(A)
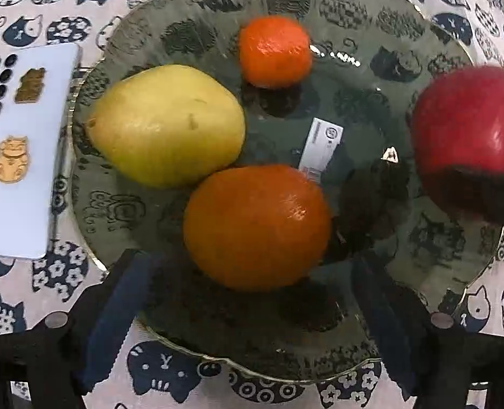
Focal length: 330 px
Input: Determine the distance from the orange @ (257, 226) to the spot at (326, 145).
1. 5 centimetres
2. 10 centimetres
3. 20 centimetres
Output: 2
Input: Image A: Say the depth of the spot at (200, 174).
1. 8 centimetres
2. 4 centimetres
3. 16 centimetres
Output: 3
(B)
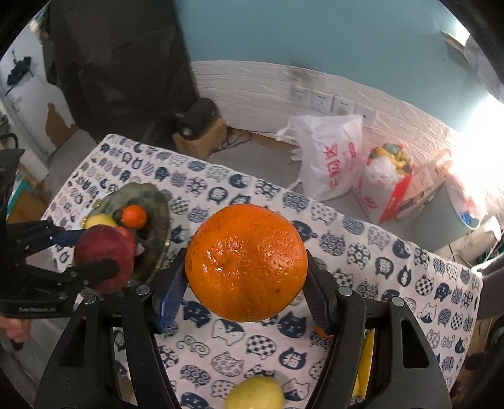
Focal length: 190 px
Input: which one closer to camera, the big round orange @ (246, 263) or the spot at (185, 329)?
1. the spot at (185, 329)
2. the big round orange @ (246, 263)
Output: 2
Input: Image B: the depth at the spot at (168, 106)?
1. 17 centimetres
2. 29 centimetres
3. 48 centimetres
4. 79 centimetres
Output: 4
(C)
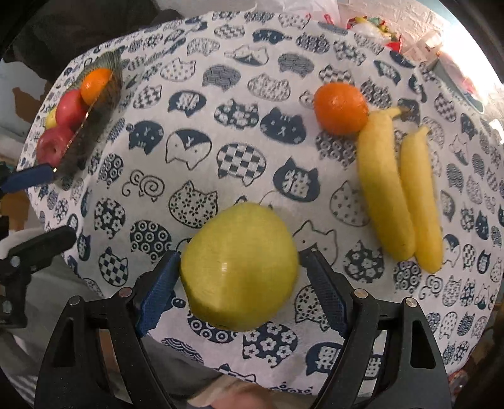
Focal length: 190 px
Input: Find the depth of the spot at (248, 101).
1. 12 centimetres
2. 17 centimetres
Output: 2
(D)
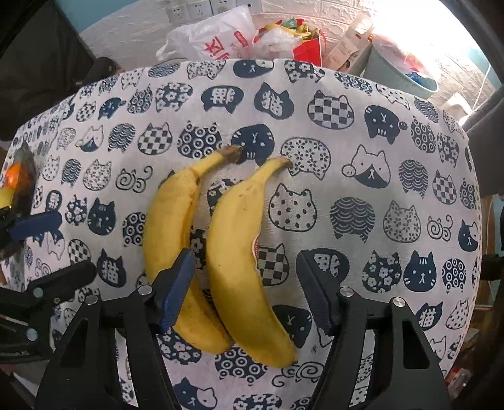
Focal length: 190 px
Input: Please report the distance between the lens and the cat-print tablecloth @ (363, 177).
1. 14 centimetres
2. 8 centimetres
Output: 1
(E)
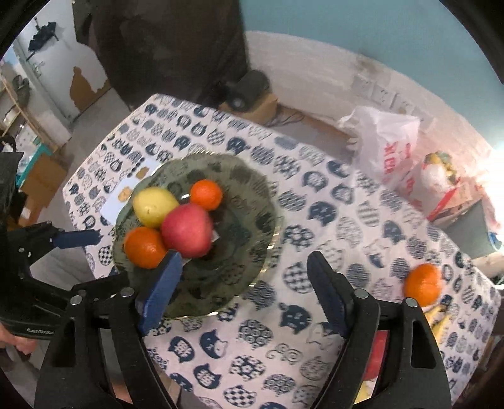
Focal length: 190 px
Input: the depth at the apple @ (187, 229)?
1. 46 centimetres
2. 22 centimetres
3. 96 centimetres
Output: 2
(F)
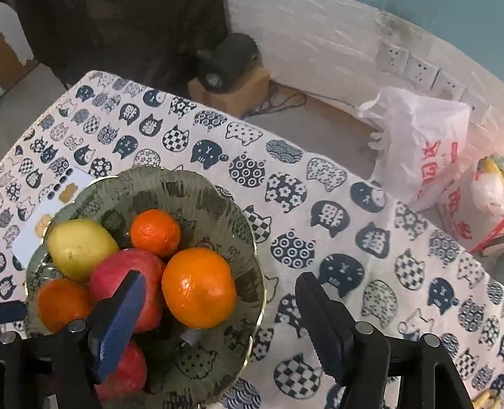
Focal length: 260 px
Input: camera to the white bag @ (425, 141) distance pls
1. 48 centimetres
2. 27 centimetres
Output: 1
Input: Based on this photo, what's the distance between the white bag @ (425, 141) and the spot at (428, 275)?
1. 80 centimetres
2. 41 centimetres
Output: 2
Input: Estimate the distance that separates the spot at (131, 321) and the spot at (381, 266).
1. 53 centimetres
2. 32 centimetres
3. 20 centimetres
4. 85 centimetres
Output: 3
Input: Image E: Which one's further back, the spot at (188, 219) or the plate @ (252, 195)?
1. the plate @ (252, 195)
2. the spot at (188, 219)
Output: 1
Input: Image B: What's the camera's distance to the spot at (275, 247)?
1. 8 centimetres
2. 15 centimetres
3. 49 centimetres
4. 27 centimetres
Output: 1
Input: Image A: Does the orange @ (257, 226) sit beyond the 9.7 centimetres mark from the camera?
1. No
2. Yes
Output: 2
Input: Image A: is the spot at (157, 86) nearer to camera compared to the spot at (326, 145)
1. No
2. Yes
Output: 2
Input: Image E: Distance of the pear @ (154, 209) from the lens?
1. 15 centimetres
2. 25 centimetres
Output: 2
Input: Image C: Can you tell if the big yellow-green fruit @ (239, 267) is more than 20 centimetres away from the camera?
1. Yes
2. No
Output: 2
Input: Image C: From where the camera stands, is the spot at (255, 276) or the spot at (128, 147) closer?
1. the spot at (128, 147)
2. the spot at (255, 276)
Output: 2
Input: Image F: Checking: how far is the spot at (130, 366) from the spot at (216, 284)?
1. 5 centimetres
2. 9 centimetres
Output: 2
